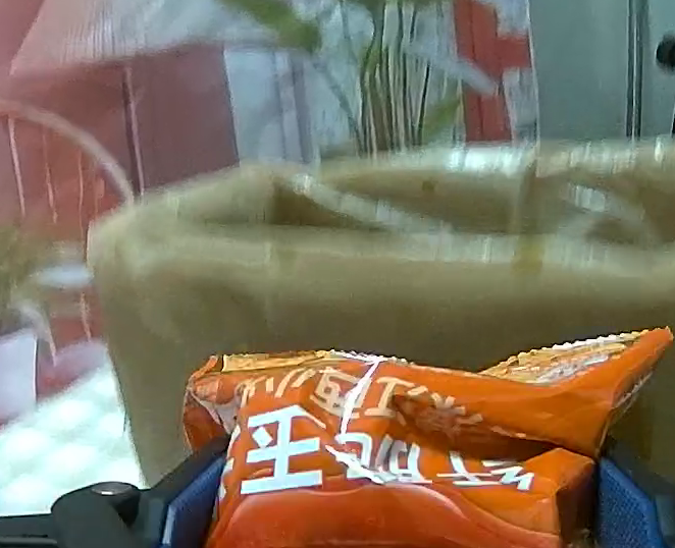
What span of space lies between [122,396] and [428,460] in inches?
11.07

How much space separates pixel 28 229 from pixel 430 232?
463 millimetres

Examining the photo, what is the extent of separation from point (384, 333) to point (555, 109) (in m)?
1.23

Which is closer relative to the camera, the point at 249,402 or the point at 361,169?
the point at 249,402

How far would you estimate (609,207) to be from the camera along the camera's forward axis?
426 millimetres

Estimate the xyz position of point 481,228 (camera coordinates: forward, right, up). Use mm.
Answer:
(460, 88, 28)

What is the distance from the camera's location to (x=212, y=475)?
4.46 inches

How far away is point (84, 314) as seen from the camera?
78.7 cm

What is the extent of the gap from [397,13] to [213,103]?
0.24 m

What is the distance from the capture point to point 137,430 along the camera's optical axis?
0.37 metres

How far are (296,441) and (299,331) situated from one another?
0.19 m

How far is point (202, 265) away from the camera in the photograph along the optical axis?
30.8 centimetres

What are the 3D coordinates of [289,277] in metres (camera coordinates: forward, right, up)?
(0.291, -0.019, -0.001)

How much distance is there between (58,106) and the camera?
0.72 m

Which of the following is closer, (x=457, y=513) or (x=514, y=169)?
(x=457, y=513)

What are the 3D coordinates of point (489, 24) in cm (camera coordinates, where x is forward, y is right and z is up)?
(88.2, 18.3, 30.5)

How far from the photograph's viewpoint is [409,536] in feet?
0.33

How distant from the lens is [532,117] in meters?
0.94

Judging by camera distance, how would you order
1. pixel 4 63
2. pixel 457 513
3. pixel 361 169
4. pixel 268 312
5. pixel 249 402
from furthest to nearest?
pixel 4 63 > pixel 361 169 > pixel 268 312 > pixel 249 402 > pixel 457 513

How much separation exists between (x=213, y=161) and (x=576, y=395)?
2.360ft

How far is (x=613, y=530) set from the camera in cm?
10.4

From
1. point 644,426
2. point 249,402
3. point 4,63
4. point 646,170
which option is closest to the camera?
point 249,402

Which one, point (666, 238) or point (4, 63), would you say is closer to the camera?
point (666, 238)
